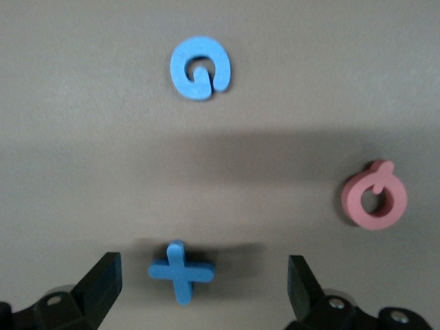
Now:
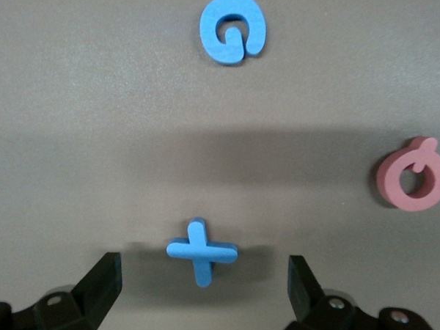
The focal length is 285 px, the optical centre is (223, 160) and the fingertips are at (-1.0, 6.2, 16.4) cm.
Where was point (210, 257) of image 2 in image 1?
[189, 277]
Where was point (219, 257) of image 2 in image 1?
[198, 277]
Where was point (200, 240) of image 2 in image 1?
[179, 261]
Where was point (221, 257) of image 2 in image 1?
[199, 276]
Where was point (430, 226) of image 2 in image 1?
[393, 242]
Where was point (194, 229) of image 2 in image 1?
[173, 251]
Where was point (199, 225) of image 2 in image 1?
[178, 248]
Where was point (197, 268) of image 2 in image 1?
[177, 288]
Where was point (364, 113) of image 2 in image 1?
[327, 139]
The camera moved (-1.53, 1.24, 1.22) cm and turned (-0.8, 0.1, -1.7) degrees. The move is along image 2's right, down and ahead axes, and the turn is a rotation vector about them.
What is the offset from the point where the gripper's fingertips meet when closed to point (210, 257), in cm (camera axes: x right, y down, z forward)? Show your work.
Match in image 1: (189, 277)
Lens distortion: small
With the camera's turn undone = (189, 277) rotated by (0.8, -0.1, 1.7) degrees = (185, 271)
Shift in x = 185 - 210 = -25 px
Pixels from centre = 185 - 223 = -38 px
Depth = (focal length × move right - pixels from centre × move ahead) / shift = (285 × (-1.53) - (-38) × 1.22) / (-25) = (-436.05 - (-46.36)) / (-25) = -389.69 / (-25) = 15.6 cm
Right of the camera = (x - centre x) × depth / focal length = (210 - 223) × 15.6 / 285 = -0.7 cm
Down from the camera = (y - centre y) × depth / focal length = (257 - 160) × 15.6 / 285 = 5.3 cm
Offset = (right, down, depth) - fingertips = (-0.7, 5.3, 15.6) - (-1.0, 6.2, 16.4) = (0.3, -0.9, -0.8) cm
Between the fingers? yes
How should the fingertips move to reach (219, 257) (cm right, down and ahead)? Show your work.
Match in image 1: (198, 277)
Lens distortion: small
With the camera's turn undone = (198, 277) rotated by (0.8, -0.1, 1.7) degrees = (194, 272)
Shift in x = 194 - 219 = -25 px
Pixels from centre = 194 - 223 = -29 px
Depth = (focal length × move right - pixels from centre × move ahead) / shift = (285 × (-1.53) - (-29) × 1.22) / (-25) = (-436.05 - (-35.38)) / (-25) = -400.67 / (-25) = 16.0 cm
Right of the camera = (x - centre x) × depth / focal length = (219 - 223) × 16.0 / 285 = -0.2 cm
Down from the camera = (y - centre y) × depth / focal length = (257 - 160) × 16.0 / 285 = 5.4 cm
Offset = (right, down, depth) - fingertips = (-0.2, 5.4, 16.0) - (-1.0, 6.2, 16.4) = (0.8, -0.8, -0.4) cm
Between the fingers? yes
